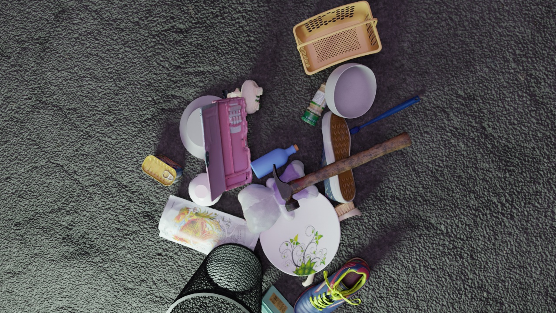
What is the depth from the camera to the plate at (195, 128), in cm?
106.7
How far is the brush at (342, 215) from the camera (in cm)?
104.6
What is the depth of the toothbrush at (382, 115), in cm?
100.9
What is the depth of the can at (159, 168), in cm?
109.3
